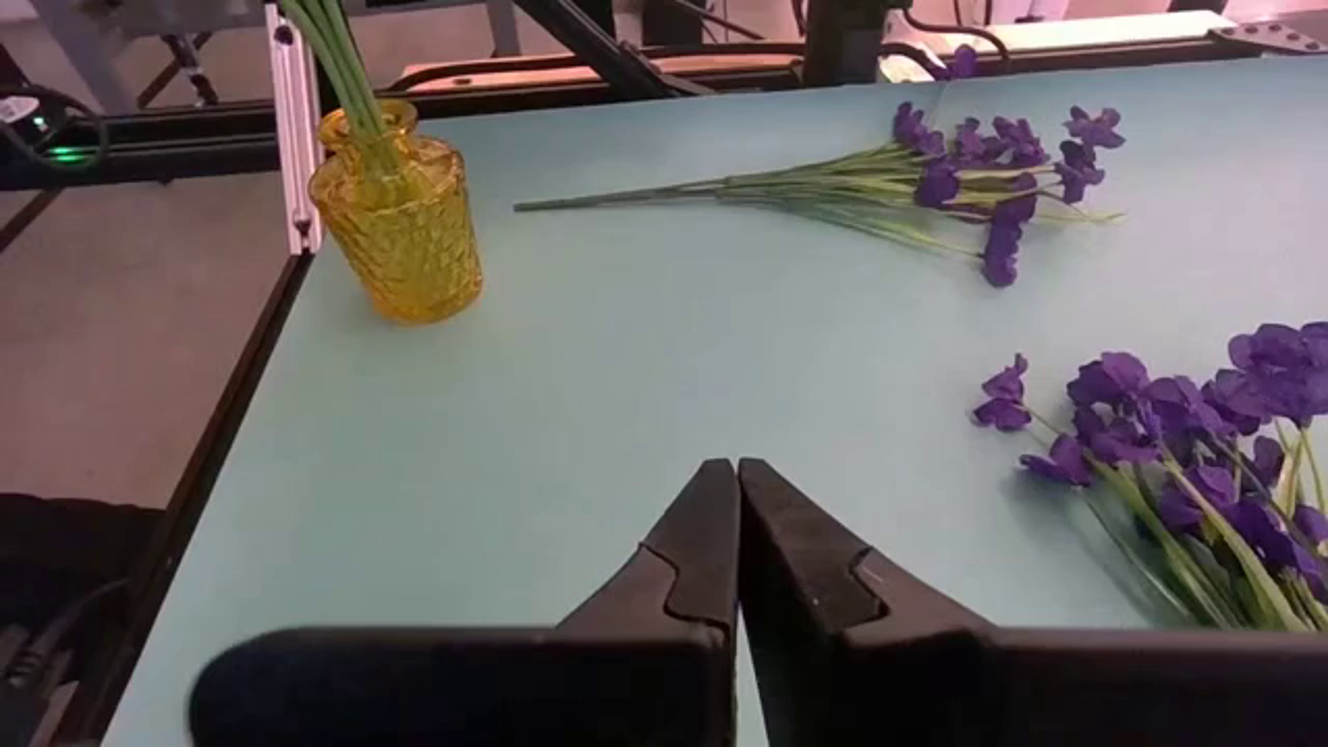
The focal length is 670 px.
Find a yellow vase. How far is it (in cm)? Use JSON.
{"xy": [395, 218], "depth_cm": 31.5}
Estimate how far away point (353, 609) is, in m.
0.246
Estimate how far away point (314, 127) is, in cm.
42.3
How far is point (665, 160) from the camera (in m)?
0.455
